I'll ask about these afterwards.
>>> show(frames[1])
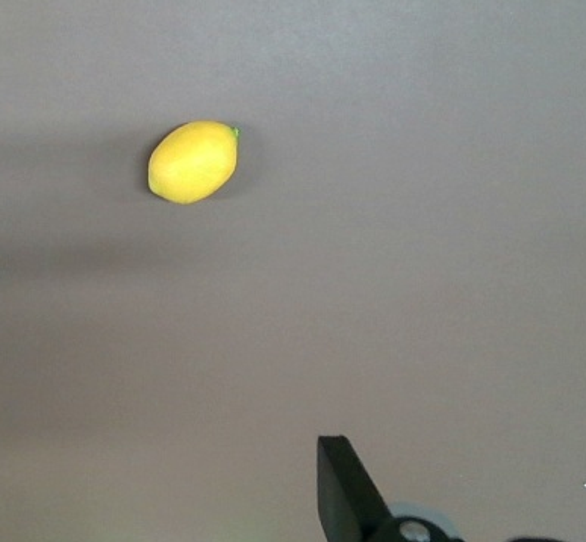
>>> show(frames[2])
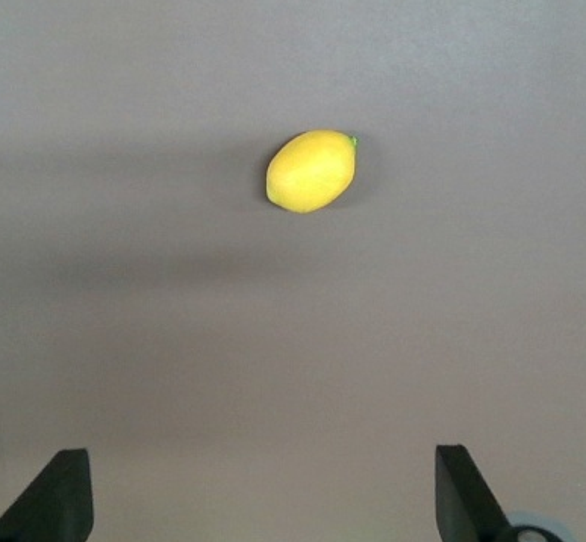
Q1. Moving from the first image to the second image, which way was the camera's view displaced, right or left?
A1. left

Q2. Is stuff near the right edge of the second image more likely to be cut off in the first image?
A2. no

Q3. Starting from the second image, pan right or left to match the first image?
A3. right

